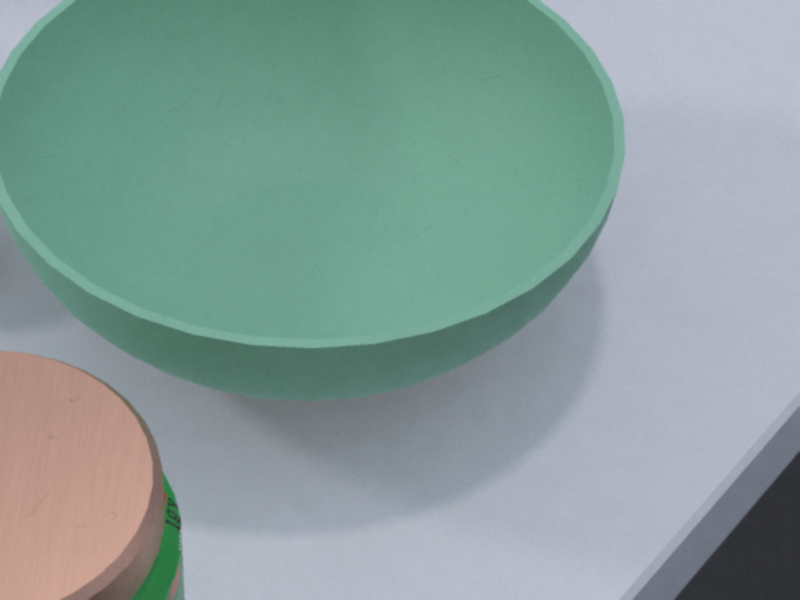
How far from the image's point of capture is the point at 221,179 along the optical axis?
2.299ft

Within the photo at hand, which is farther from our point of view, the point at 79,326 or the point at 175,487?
the point at 79,326

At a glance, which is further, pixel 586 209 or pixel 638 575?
pixel 586 209

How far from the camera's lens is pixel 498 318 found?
0.596m

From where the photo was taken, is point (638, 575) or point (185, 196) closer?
point (638, 575)

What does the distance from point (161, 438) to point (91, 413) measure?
129mm

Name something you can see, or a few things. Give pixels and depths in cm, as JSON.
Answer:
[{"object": "bowl", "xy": [306, 181], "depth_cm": 70.3}]

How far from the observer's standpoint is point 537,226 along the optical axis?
669 mm

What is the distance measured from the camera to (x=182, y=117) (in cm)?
70.4

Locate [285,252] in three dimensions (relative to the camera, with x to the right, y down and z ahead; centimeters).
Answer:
(-3.3, -1.4, 68.1)

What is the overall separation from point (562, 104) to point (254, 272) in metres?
0.102

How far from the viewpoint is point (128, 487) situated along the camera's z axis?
0.490m

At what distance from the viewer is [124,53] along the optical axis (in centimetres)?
69.5

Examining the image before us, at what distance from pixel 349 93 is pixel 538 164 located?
0.069 meters

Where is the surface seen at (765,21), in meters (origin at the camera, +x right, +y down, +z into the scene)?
(0.121, -0.092, 0.774)

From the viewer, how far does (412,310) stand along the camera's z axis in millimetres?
665

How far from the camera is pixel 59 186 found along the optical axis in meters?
0.668

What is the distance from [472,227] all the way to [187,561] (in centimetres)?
14.4
